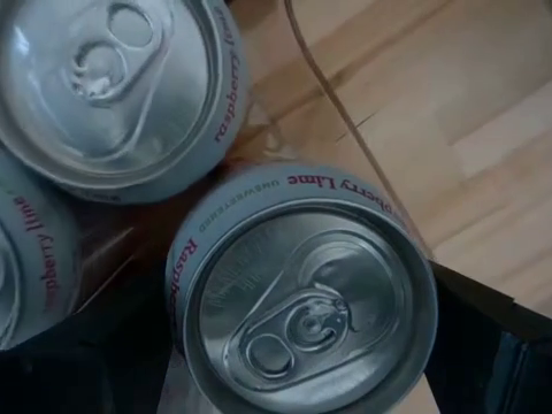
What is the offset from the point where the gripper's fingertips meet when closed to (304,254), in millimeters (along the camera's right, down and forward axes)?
(5, -10, -29)

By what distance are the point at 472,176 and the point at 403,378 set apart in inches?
6.71

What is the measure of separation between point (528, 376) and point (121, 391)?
7.1 centimetres

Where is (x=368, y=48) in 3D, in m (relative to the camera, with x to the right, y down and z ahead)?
(0.051, -0.088, 0.211)

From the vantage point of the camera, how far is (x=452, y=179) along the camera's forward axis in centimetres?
22.5

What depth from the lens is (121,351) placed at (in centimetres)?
6.9

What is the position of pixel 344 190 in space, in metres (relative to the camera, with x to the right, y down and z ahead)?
(0.015, -0.004, 0.083)

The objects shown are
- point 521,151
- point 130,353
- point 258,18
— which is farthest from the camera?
point 521,151

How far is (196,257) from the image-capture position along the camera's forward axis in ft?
0.260

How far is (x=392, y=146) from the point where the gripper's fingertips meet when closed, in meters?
0.138

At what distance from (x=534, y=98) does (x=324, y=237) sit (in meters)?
0.208

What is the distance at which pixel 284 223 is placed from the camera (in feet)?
0.259

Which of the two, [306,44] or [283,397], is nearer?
[283,397]

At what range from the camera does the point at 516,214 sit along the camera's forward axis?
0.231 meters

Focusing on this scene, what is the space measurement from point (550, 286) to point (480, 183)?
0.261 feet

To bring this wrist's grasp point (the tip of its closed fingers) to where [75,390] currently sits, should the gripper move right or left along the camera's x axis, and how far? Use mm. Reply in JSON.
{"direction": "left", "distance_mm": 32}

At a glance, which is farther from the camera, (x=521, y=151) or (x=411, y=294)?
(x=521, y=151)

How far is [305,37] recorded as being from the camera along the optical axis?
207mm

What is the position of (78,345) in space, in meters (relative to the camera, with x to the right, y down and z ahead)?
(-0.032, 0.022, 0.057)

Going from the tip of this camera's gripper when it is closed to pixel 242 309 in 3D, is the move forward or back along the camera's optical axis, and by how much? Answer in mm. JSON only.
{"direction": "back", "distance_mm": 29}

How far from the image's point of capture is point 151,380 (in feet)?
0.276

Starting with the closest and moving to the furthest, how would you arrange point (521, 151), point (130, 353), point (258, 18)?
point (130, 353) < point (258, 18) < point (521, 151)

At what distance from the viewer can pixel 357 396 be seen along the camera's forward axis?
0.088 meters

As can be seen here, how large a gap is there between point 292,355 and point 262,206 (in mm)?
35

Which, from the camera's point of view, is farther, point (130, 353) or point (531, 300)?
point (531, 300)

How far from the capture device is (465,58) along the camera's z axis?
8.53 inches
